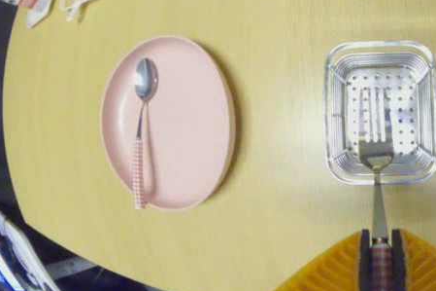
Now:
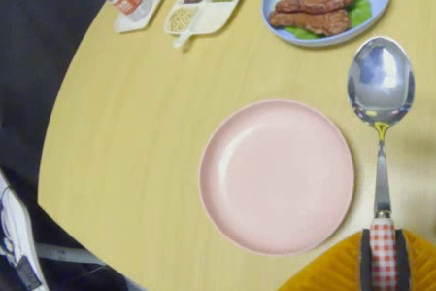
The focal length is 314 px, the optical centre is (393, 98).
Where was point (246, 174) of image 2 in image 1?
[141, 126]
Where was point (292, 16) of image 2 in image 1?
out of view
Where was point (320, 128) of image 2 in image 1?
[194, 58]
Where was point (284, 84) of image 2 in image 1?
[160, 22]
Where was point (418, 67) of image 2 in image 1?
out of view
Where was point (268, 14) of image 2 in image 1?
out of view
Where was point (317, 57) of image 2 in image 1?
out of view
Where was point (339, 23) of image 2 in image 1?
out of view
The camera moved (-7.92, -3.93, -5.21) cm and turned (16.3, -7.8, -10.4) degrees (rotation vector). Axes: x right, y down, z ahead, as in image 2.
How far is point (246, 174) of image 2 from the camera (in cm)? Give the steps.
Same point in image 1: (141, 126)
Lens distortion: too large to triangulate
Depth by eye ≈ 34.7 cm
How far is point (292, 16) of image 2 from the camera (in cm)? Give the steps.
Same point in image 1: out of view, so can't triangulate
Depth by eye ≈ 42.2 cm
